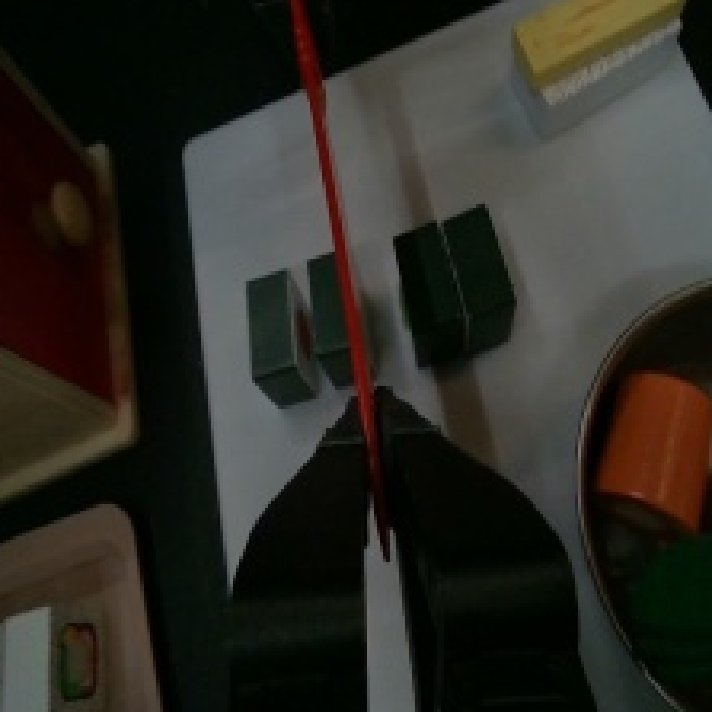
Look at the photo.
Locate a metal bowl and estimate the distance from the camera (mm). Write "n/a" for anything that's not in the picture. <608, 384>, 179 millimeters
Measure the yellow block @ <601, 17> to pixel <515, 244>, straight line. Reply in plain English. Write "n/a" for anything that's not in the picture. Roughly 81 millimeters in a straight line.
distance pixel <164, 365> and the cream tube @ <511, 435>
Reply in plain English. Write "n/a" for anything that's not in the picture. n/a
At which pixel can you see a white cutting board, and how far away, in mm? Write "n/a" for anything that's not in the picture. <531, 177>, 239 millimeters
